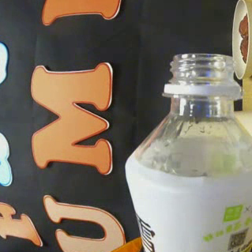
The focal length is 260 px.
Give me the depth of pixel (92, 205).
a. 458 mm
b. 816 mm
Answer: b
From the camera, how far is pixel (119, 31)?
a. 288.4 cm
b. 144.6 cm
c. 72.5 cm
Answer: c
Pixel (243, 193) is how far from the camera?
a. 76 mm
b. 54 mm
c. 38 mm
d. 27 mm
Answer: a
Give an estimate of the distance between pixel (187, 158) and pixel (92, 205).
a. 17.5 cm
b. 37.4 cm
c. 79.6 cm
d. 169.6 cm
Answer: c
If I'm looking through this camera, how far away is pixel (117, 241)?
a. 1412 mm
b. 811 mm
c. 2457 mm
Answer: b
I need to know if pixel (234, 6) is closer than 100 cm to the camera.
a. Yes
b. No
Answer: a
